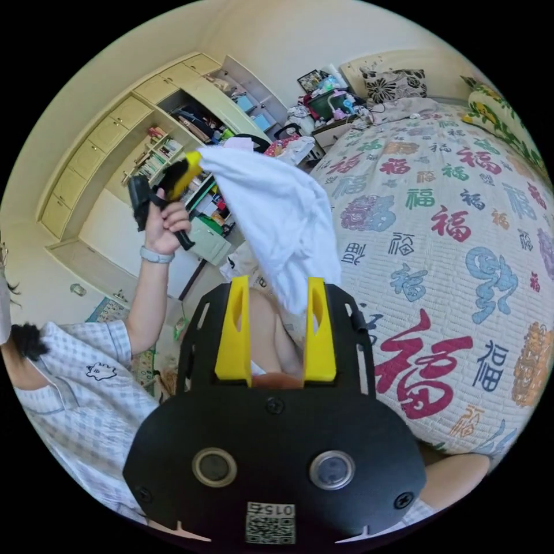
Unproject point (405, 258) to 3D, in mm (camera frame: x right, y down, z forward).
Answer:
(303, -50, 306)

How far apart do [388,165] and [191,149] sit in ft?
8.091

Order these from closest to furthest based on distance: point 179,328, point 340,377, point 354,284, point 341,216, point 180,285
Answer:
point 340,377
point 354,284
point 341,216
point 179,328
point 180,285

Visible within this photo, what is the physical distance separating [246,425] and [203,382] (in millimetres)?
27

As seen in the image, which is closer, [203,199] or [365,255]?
[365,255]

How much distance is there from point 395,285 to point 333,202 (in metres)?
0.428

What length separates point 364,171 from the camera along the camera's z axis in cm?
55.8

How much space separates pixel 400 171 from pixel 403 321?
22.31 inches

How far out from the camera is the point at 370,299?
0.327 m

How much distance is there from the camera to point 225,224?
251.6 cm

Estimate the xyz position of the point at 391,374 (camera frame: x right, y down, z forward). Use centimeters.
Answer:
(22.0, 17.8, 23.2)

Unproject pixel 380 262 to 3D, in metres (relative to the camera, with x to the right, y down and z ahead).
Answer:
(0.255, -0.043, 0.347)

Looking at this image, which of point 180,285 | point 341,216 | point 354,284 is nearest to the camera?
point 354,284

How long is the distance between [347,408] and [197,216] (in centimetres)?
248.8

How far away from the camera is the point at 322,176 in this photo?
0.768 metres

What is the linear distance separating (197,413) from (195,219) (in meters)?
2.303

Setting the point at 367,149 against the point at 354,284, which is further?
the point at 367,149

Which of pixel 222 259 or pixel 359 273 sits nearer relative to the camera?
pixel 359 273

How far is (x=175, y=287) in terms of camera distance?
8.431 ft

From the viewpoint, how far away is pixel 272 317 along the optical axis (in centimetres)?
40.9

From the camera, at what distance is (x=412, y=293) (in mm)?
268

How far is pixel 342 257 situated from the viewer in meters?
0.430

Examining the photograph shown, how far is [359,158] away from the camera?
2.067ft
